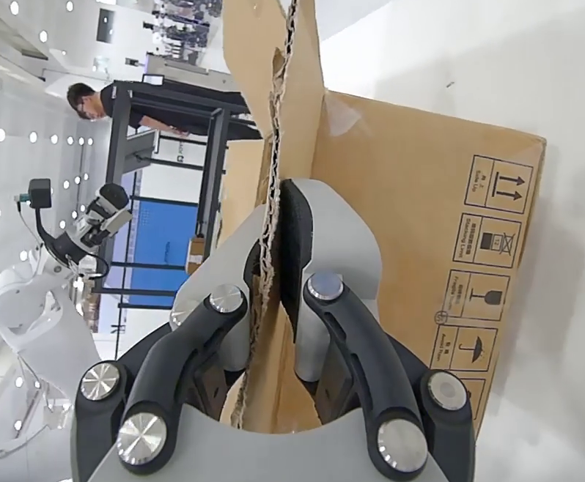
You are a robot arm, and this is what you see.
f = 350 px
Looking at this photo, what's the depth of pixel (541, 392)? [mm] 284
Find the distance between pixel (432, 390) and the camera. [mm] 75
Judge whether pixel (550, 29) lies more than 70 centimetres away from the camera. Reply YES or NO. NO
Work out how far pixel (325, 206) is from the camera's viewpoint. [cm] 10.8
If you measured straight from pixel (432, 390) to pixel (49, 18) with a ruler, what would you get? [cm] 684.0
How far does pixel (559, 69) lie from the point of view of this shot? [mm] 274
